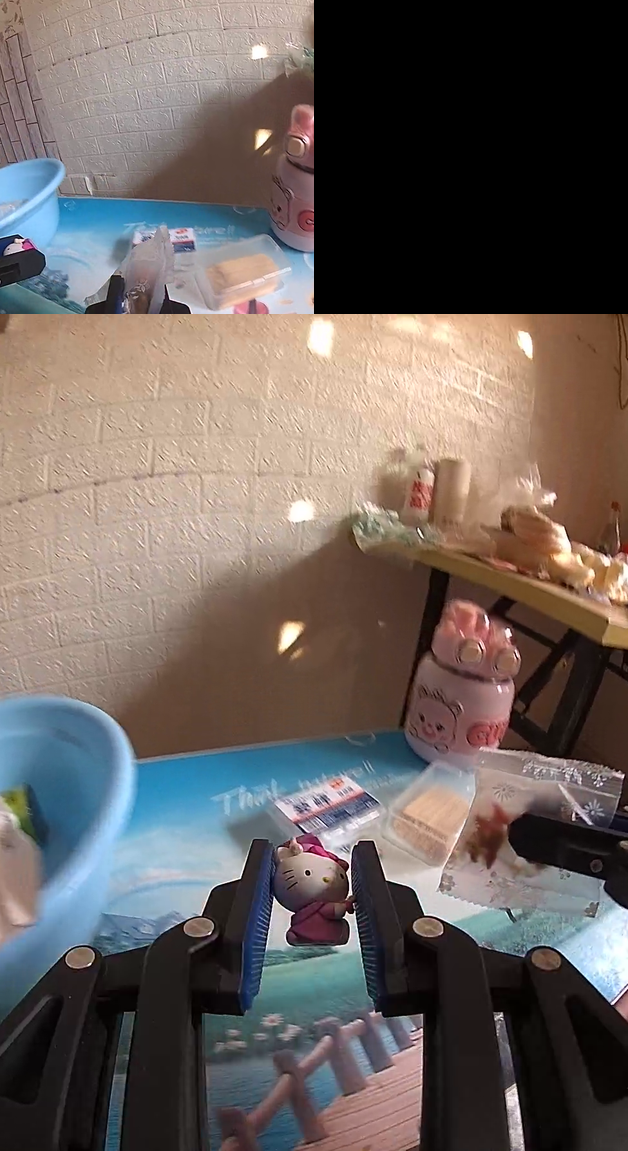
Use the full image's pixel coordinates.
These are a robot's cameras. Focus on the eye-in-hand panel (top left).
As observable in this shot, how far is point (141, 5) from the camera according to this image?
2.252 ft

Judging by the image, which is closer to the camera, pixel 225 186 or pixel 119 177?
pixel 225 186

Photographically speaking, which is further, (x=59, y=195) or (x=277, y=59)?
(x=59, y=195)

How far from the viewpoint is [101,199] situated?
17.39 inches

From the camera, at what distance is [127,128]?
879 mm

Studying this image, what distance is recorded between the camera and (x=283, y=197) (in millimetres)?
257

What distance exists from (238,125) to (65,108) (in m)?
0.622

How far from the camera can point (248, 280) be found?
219mm

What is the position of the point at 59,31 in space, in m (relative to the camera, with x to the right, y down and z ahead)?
(-0.327, -0.472, 0.787)

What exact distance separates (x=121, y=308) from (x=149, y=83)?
767mm

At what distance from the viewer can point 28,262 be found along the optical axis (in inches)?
5.35

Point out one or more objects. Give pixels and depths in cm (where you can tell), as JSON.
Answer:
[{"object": "clear patterned snack bag", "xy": [149, 263]}, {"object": "small white-and-blue box", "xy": [182, 239], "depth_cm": 27.5}]

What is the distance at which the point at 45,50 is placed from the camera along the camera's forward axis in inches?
32.73

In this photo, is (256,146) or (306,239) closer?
(306,239)

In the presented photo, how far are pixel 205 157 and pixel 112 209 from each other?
0.503 metres

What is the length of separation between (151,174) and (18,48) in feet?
2.457

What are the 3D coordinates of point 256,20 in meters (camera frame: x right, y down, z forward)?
(0.284, -0.409, 0.613)

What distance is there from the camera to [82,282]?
25.5 cm
